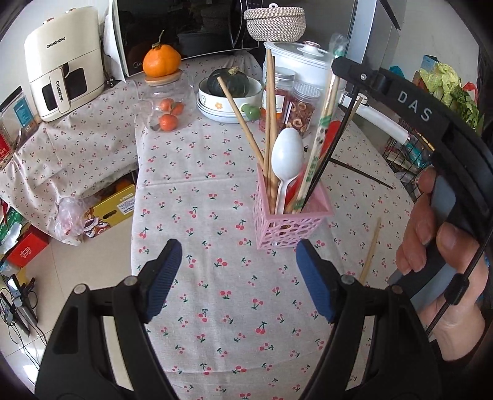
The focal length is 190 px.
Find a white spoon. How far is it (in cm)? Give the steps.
Location: (286, 158)
Opposite edges: (272, 170), (299, 172)
Size in the image = sqrt((299 - 272)^2 + (172 - 170)^2) = 27 px
Actual size ≈ 2.5 cm
Distance = focal length * actual size / size in the image = 190 * 2.5 / 27 = 17.6 cm
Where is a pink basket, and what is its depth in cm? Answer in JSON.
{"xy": [288, 230], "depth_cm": 21.2}
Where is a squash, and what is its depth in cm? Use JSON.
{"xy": [237, 82], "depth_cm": 36.7}
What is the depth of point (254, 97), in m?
0.36
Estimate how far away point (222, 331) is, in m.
0.19
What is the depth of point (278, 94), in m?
0.33
